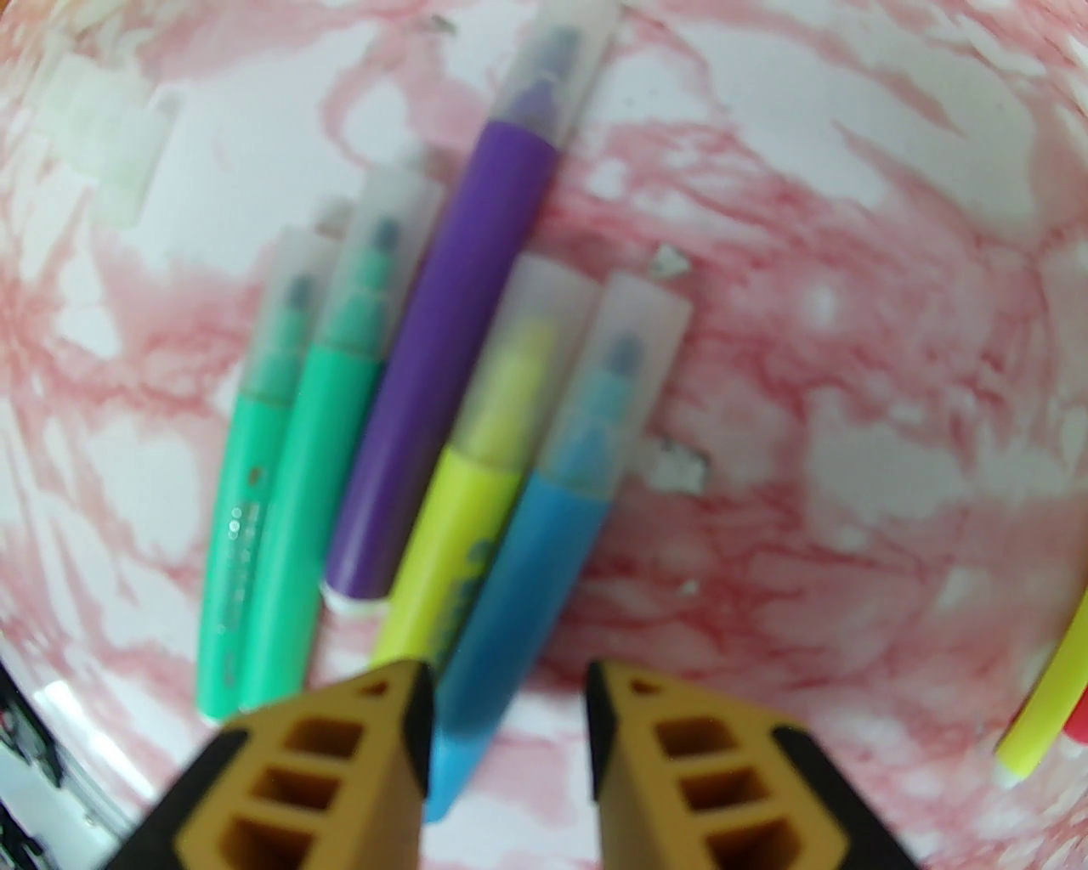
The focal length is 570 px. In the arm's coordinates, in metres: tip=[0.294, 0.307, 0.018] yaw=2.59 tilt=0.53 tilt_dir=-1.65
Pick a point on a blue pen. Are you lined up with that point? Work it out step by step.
Blue pen: at (518, 587)
Spot straight below the gripper: (531, 675)
Gap right in the image: about -0.002 m
Gap up in the image: about 0.019 m
Image right, in the arm's axes = (cos(yaw), sin(yaw)) = (cos(2.59), sin(2.59)) = (-0.852, 0.524)
Image up, in the arm's axes = (-sin(yaw), cos(yaw)) = (-0.524, -0.852)
Move = gap right * image right + gap up * image up = -0.002 * (-0.852, 0.524) + 0.019 * (-0.524, -0.852) = (-0.008, -0.017) m
Goal = tip + move = (0.294, 0.307) + (-0.008, -0.017) = (0.286, 0.290) m
Length of the move = sqrt((-0.008)^2 + (-0.017)^2) = 0.019 m
Lined up (within 0.02 m)? 0.019 < 0.02, so yes
